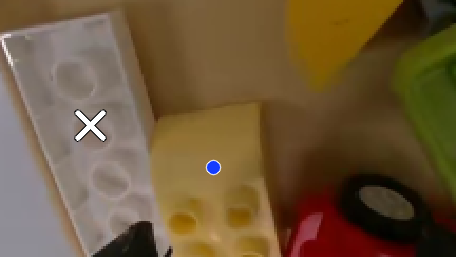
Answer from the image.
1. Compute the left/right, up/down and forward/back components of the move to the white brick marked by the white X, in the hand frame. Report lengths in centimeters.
left 5.8, then up 1.2, then forward 3.5
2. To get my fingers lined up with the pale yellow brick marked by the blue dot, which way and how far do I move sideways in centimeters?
left 2.0
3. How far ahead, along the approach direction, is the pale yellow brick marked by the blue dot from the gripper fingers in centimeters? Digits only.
2.4
